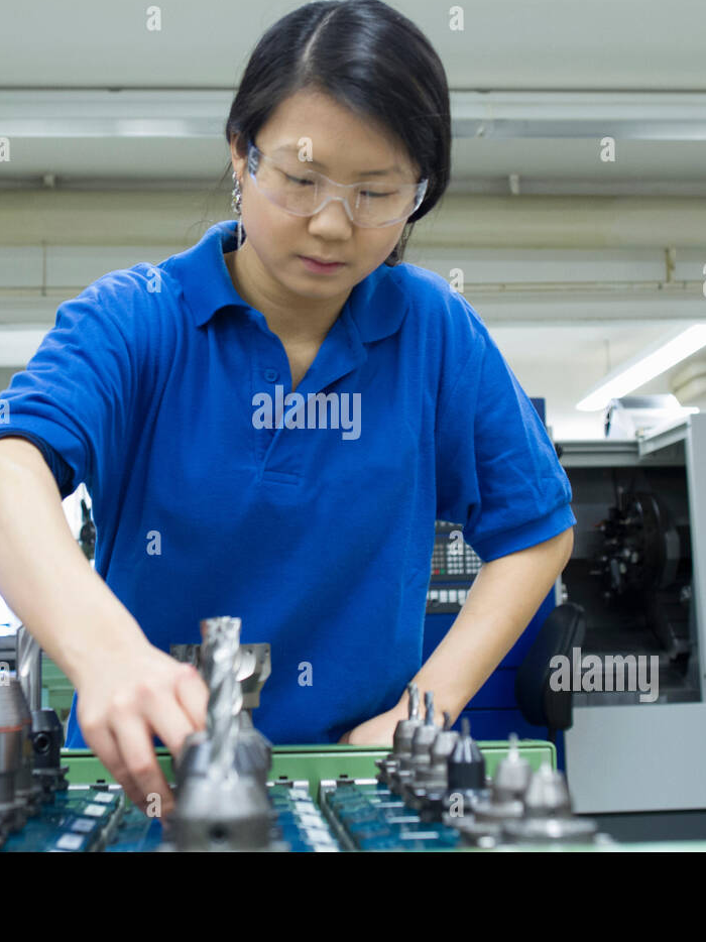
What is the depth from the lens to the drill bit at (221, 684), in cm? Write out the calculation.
Edges: (222, 617), (226, 771)
Actual span parallel to the image plane: about 9.4 cm
Span in pixels = sqrt((226 - 222)^2 + (771 - 617)^2) = 154 px
Focal length: about 1050 px
Depth = focal length * actual span / span in pixels = 1050 * 9.4 / 154 = 64.1 cm
